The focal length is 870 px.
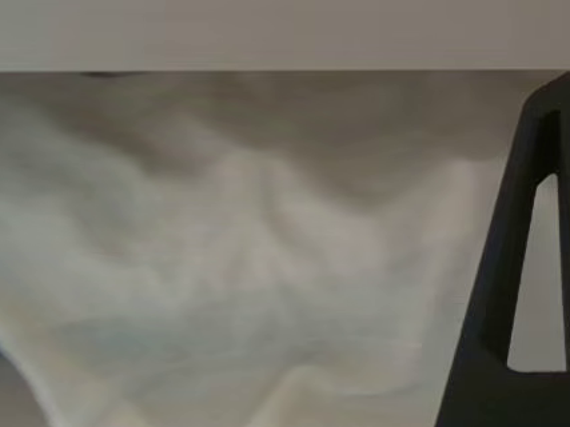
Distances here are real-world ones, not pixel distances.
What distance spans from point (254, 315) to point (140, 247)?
11.5 centimetres

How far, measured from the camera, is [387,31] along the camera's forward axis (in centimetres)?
49.9

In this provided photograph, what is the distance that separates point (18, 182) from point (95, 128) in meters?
0.079

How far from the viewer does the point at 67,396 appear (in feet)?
2.800

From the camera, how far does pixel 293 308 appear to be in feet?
2.646

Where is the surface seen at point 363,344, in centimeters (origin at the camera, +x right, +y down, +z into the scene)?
(7.2, 11.6, 79.3)

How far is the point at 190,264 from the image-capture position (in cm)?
81.4

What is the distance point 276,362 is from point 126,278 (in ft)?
0.500

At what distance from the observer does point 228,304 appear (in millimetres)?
824

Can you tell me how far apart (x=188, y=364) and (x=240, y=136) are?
223 mm

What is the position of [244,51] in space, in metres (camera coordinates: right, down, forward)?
(-0.022, -0.097, 0.533)

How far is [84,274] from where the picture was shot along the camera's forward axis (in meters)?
0.845

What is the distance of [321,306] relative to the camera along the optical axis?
0.795m

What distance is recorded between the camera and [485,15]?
0.477 metres

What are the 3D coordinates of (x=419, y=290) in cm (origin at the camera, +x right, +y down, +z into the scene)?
(11.6, 6.6, 75.1)

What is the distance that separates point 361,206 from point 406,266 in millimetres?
64

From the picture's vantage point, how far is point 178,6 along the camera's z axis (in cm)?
51.8
